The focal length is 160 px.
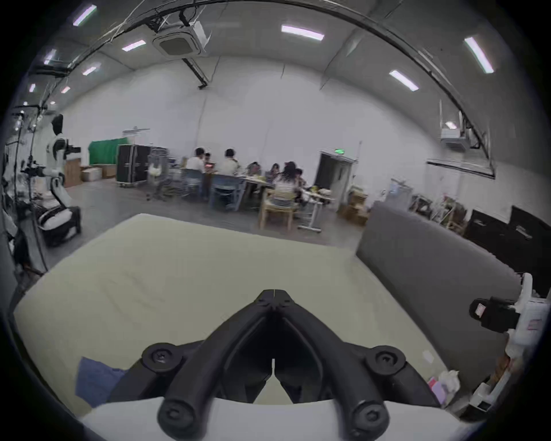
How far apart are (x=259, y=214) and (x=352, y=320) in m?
3.302

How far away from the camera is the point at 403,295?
2.366ft

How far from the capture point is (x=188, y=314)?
1.589 feet

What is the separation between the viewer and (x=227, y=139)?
5.305 m

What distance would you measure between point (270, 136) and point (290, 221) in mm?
3849

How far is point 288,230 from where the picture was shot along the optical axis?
3105 millimetres

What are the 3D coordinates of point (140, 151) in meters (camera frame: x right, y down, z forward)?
(-4.110, -2.123, 3.532)

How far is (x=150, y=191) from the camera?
3676mm

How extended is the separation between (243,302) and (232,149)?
301.2 cm

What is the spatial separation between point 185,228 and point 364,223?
17.394 feet

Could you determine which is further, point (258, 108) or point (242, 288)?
point (258, 108)

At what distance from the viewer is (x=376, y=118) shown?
5279 millimetres

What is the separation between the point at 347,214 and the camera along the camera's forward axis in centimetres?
573.8

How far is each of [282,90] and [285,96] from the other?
0.277 m

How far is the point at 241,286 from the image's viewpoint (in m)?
0.720

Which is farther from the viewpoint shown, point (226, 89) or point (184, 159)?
point (226, 89)

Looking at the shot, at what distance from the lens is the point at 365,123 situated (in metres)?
5.355

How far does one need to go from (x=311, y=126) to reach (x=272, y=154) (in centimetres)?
185.7

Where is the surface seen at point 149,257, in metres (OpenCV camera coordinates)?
(-0.682, 0.197, 0.699)

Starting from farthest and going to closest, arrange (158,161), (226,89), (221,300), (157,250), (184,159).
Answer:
(226,89), (184,159), (158,161), (157,250), (221,300)

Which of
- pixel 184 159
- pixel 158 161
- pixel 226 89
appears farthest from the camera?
pixel 226 89

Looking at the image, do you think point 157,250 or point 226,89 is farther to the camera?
point 226,89

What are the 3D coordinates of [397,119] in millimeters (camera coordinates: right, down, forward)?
(5745, -4821, 5246)
